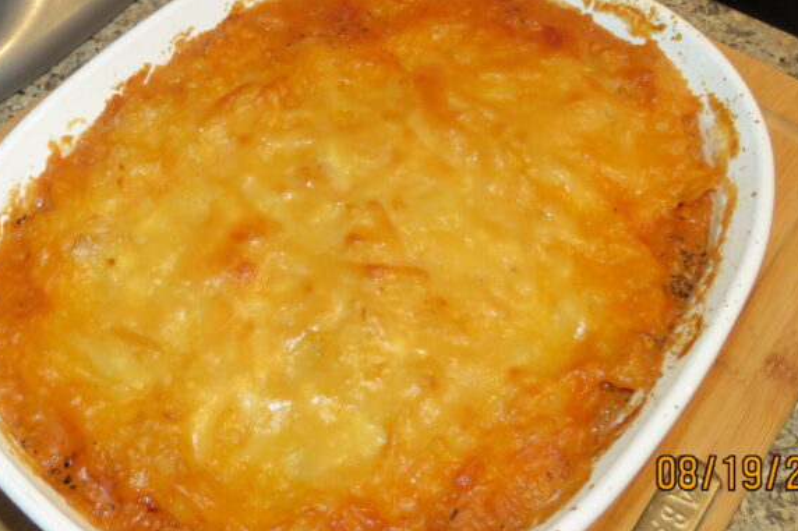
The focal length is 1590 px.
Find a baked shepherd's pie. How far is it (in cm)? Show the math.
Pixel: (348, 279)
Edges: (21, 445), (696, 102)
Apparent size = √((696 − 21)² + (445 − 102)²) = 757 px
True size ≈ 27.3 cm
Distance from the camera = focal length × true size ÷ apparent size = 1590 × 27.3 ÷ 757 = 57.3 cm
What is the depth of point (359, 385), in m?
0.548
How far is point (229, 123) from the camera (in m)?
0.621
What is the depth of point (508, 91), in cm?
63.3
